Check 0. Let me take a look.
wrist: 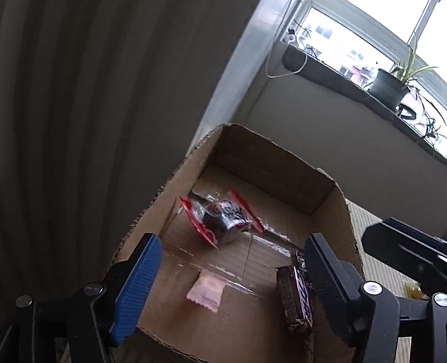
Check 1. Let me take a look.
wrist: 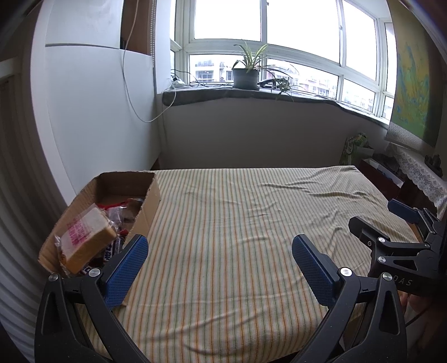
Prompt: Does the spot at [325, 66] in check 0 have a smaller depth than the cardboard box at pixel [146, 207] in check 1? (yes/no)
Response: No.

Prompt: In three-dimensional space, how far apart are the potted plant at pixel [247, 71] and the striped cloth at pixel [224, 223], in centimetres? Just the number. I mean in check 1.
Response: 76.5

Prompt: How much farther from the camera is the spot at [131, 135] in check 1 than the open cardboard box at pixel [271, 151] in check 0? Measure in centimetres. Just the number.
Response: 22.1

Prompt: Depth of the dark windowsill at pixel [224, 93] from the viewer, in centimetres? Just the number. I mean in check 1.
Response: 71.8

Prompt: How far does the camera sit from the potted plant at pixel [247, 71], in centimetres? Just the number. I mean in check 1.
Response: 71.3

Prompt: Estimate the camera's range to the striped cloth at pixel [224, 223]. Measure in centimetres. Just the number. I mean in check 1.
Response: 31.1

